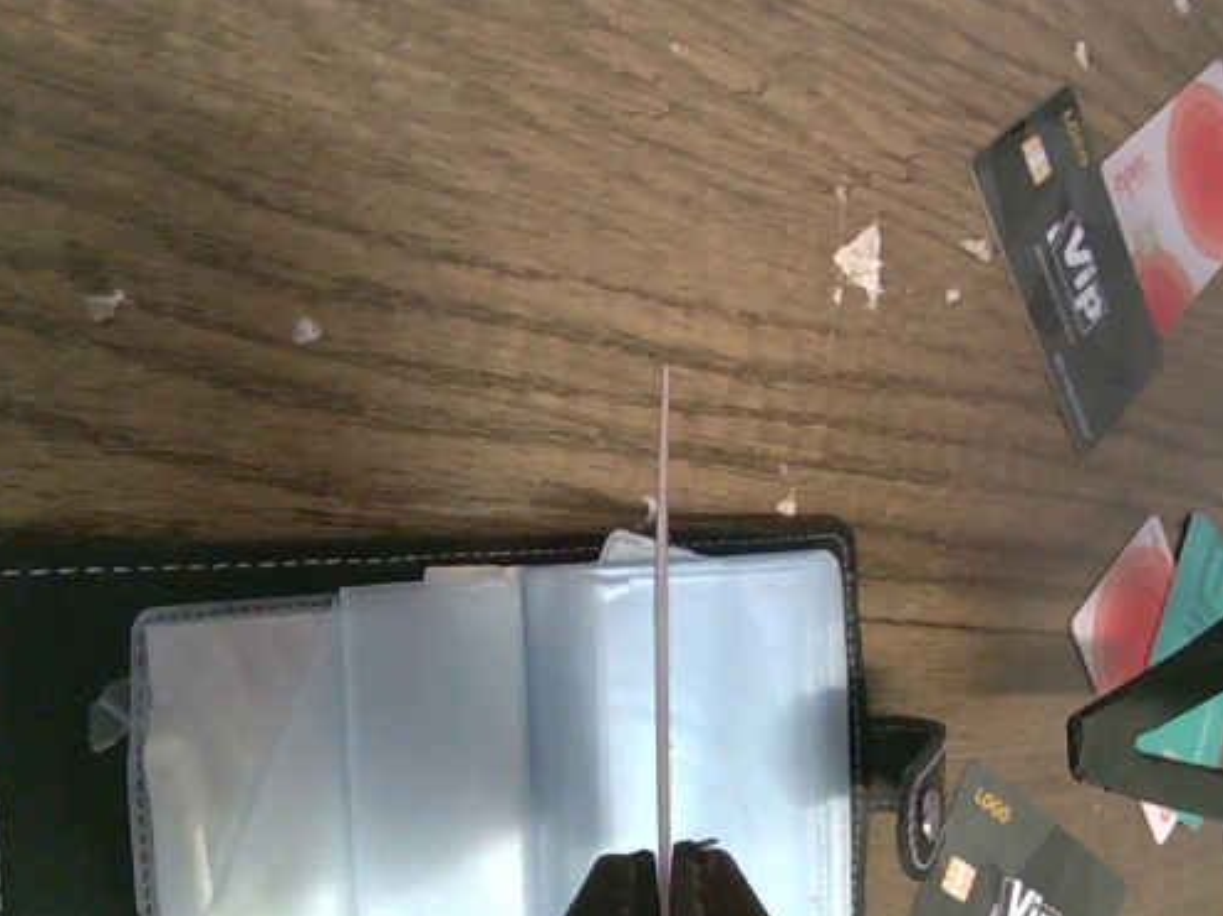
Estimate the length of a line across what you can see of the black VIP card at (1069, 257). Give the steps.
Actual size ≈ 8.4 cm
Edge pixels: (1020, 124), (1125, 407)
Size in pixels = √((1125 − 1020)² + (407 − 124)²) = 302 px
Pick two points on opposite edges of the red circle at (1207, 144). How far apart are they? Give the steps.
Actual size ≈ 5.5 cm
Edge pixels: (1199, 82), (1222, 259)
Size in pixels = √((1222 − 1199)² + (259 − 82)²) = 178 px
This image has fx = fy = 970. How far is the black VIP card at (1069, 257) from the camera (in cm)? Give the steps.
Depth = focal length × actual size ÷ size in pixels = 970 × 8.4 ÷ 302 = 27.0 cm
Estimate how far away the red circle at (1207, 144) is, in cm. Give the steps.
Depth = focal length × actual size ÷ size in pixels = 970 × 5.5 ÷ 178 = 30.0 cm
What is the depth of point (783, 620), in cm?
18.2
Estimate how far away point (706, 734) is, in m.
0.170
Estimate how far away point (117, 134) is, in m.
0.129
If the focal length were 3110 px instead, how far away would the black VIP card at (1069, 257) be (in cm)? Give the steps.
Depth = focal length × actual size ÷ size in pixels = 3110 × 8.4 ÷ 302 = 86.5 cm
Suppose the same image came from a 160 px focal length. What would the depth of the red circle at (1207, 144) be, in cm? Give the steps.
Depth = focal length × actual size ÷ size in pixels = 160 × 5.5 ÷ 178 = 4.9 cm
